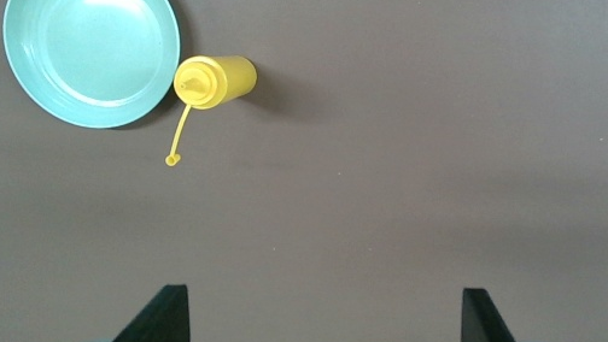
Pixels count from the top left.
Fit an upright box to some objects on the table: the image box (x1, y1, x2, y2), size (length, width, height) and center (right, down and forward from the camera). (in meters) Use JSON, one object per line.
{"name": "yellow squeeze bottle", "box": [165, 55, 257, 166], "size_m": [0.098, 0.046, 0.153], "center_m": [-0.083, -0.072, 0.492]}

